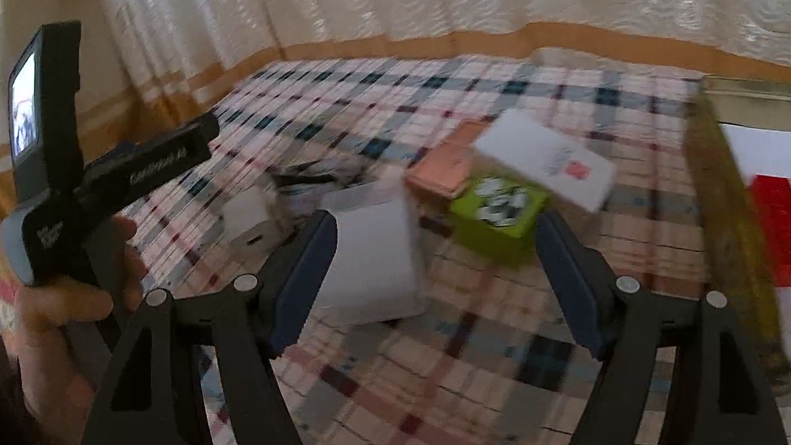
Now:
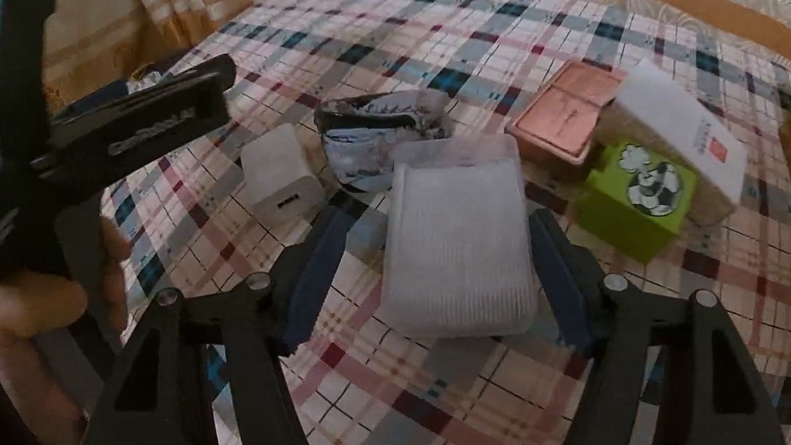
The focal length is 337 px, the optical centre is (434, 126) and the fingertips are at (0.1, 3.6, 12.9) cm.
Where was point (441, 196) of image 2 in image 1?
[349, 226]
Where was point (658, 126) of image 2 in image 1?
[508, 159]
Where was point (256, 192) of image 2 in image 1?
[233, 233]
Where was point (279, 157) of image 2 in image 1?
[249, 208]
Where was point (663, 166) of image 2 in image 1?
[515, 189]
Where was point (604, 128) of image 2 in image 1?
[474, 167]
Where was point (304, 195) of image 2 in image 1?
[267, 235]
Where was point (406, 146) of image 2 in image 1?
[330, 195]
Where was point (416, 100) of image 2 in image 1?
[340, 163]
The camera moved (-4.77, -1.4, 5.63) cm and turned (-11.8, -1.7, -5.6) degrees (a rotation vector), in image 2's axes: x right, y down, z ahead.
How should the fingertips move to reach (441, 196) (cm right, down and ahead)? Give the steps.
In image 1: (349, 226)
Lens distortion: too large to triangulate
Depth by eye ~ 12.8 cm
Right of the camera = (x - centre x) * depth / focal length = (441 - 434) * 12.8 / 337 = 0.3 cm
Down from the camera = (y - centre y) * depth / focal length = (196 - 126) * 12.8 / 337 = 2.7 cm
Offset = (right, down, depth) - fingertips = (0.3, 2.7, 12.8) - (0.1, 3.6, 12.9) = (0.2, -0.9, -0.1) cm
Would closing now pinch that exact spot? yes
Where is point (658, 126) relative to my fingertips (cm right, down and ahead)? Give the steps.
In image 1: (508, 159)
Lens distortion: too large to triangulate
Depth by eye ~ 11.7 cm
Right of the camera ~ 9.3 cm
Down from the camera ~ 0.0 cm
Offset = (right, down, depth) - fingertips = (9.3, 0.0, 11.7) - (0.1, 3.6, 12.9) = (9.2, -3.6, -1.2) cm
Would closing now pinch that exact spot? no
